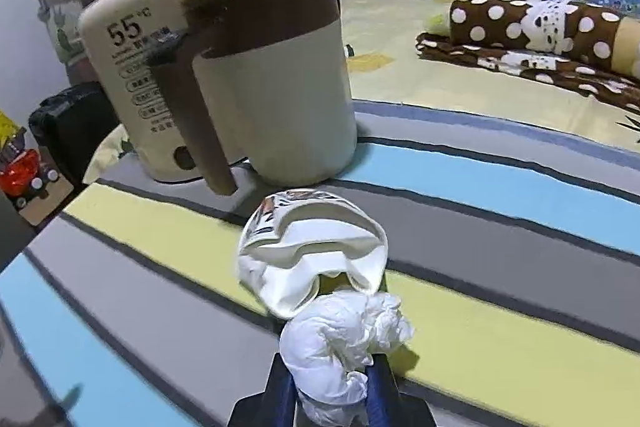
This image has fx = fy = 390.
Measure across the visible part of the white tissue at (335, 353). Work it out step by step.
Real size ≈ 4.1 cm
Edge pixels: (305, 412), (367, 295)
Apparent size = √((367 − 305)² + (412 − 295)²) = 132 px
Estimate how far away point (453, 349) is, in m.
0.146
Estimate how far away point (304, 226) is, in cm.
12.2
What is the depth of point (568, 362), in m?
0.127
